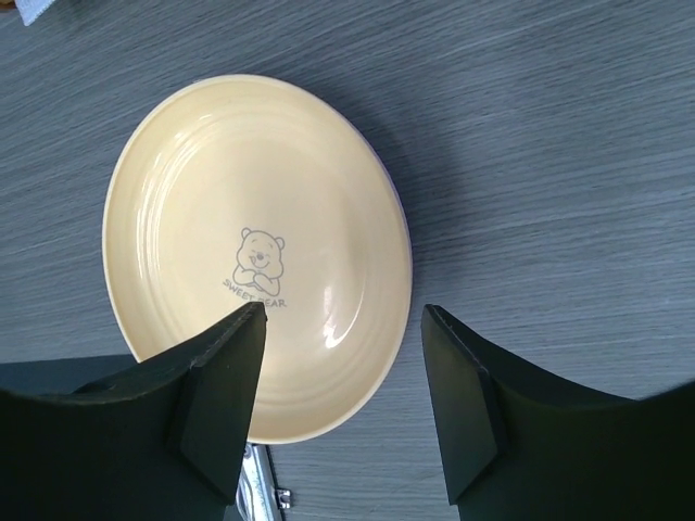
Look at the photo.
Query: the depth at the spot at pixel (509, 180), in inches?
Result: ~8.2 in
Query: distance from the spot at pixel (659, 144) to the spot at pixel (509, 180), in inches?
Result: ~2.5 in
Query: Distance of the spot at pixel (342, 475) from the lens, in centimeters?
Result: ~26.9 cm
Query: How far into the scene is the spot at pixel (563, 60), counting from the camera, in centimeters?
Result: ~19.1 cm
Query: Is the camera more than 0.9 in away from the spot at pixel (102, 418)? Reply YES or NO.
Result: YES
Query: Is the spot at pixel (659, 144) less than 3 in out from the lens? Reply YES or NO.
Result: NO
